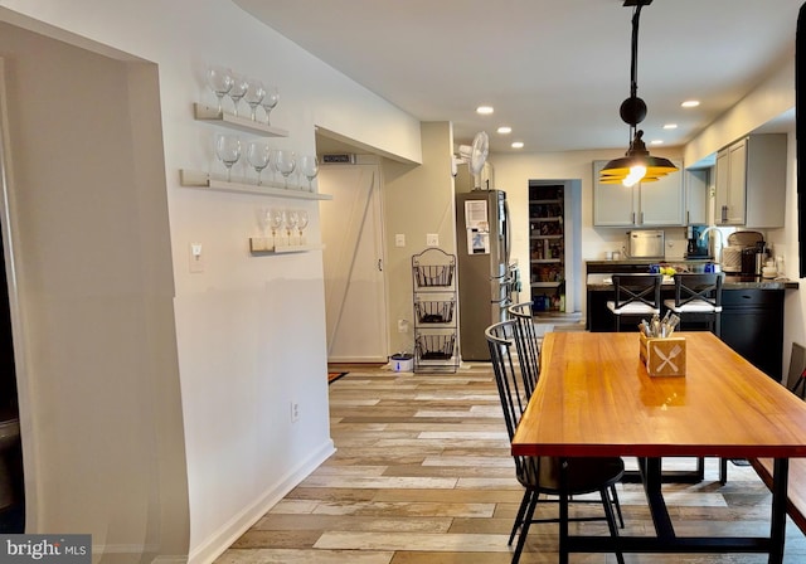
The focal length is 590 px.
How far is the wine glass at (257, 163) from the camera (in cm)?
270.1
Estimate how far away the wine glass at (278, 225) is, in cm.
291.2
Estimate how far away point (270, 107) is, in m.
2.742
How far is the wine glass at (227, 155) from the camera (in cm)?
250.6
